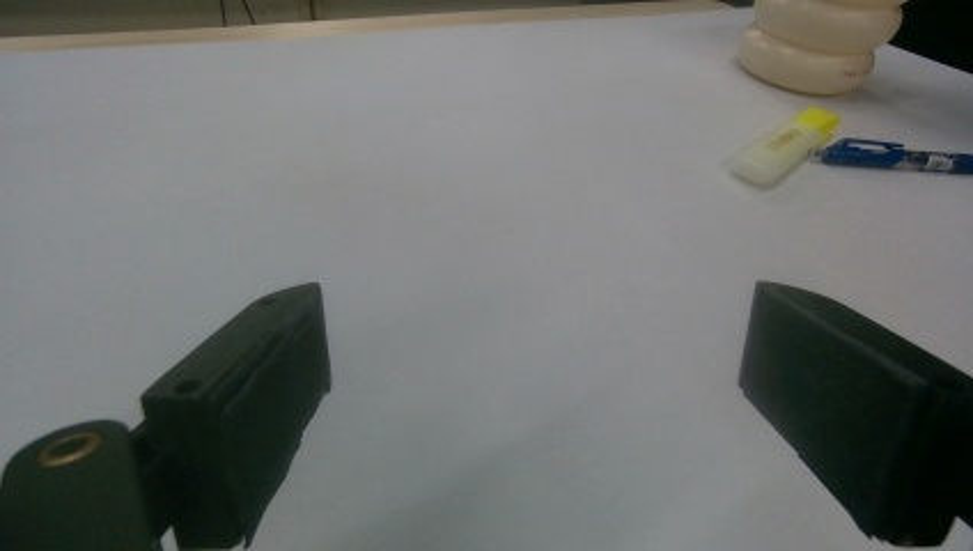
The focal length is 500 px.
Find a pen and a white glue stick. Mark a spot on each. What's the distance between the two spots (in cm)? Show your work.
Pen: at (852, 152), depth ≈ 30.9 cm
White glue stick: at (774, 154), depth ≈ 28.7 cm
Offset across the image ≈ 6.3 cm
Depth offset = 30.9 − 28.7 = 2.2 cm
Straight-line distance = √(offset across the image² + depth offset²) = √(6.3² + 2.2²) = 6.7 cm
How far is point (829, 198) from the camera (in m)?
0.284
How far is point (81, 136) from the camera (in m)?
0.254
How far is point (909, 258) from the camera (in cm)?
25.0
